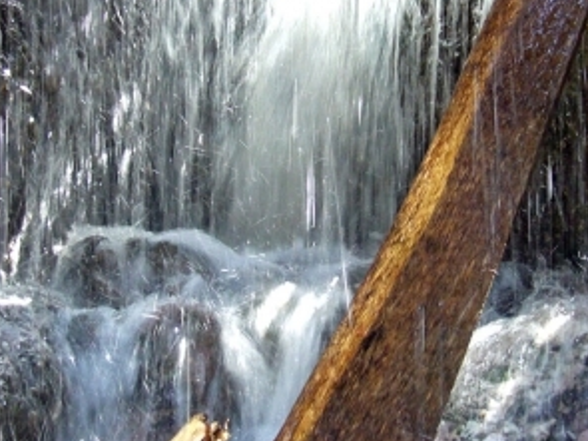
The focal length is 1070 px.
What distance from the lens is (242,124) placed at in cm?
892

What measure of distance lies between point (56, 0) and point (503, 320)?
3621 millimetres

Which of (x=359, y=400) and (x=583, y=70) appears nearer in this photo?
(x=359, y=400)

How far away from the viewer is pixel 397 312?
1777mm

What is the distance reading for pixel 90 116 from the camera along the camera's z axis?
7.44 metres

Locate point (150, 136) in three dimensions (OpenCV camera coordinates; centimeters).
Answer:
(-108, -64, 808)

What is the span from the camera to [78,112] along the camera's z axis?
7.32 metres

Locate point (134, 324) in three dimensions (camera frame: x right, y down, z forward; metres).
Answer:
(-0.82, 0.53, 5.58)

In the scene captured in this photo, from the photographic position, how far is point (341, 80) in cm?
898

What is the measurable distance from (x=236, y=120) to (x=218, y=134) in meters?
0.24

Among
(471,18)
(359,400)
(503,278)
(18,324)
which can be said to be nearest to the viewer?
(359,400)

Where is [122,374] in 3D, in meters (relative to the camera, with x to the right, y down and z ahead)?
(-0.84, 0.74, 5.34)

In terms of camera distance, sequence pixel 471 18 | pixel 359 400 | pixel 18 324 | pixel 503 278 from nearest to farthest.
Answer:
pixel 359 400
pixel 18 324
pixel 503 278
pixel 471 18

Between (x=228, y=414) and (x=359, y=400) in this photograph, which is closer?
(x=359, y=400)

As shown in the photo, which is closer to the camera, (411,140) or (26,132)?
(26,132)

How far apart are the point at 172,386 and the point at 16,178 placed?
2126mm

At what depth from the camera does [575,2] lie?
7.53 ft

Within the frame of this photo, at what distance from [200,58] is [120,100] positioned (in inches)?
40.4

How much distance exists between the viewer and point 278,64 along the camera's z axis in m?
9.03

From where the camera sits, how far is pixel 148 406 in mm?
5270

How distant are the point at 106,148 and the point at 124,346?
249cm

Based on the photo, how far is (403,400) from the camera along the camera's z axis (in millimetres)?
1708

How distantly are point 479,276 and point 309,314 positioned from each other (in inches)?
170
